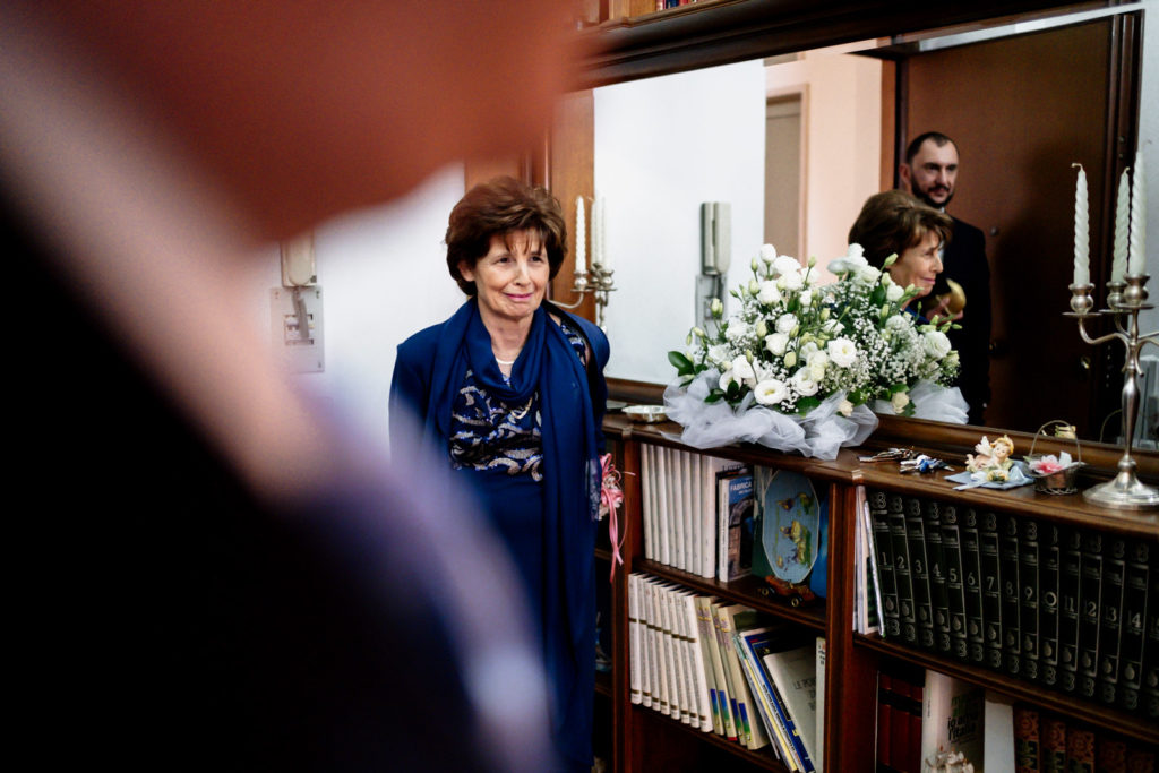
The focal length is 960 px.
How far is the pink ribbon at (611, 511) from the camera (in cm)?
199.5
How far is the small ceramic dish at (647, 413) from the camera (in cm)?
222.7
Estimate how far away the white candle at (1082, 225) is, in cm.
142.9
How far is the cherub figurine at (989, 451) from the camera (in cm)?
158.7
